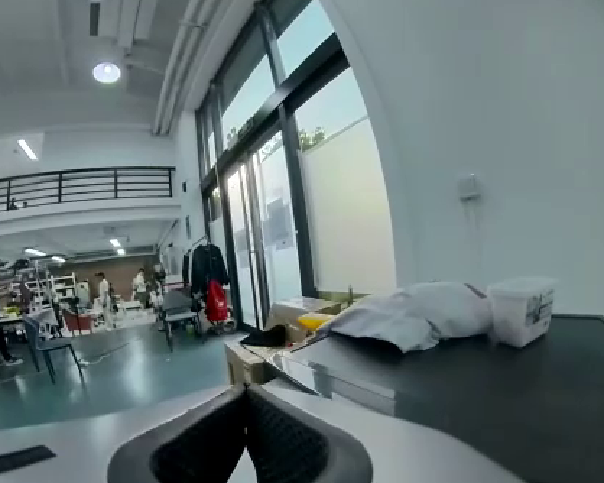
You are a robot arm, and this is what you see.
Operator: In this image, is point 337,339 over 2.8 feet away from the camera?
Robot: No
Operator: What distance is point 415,195 from the camera at?
Robot: 3.3 feet or so.
Operator: Find the depth of point 347,288.
Robot: Close to 5.6 feet.
Operator: Guess how far point 46,232 is from the lens.
Robot: Depth: 9.9 feet.
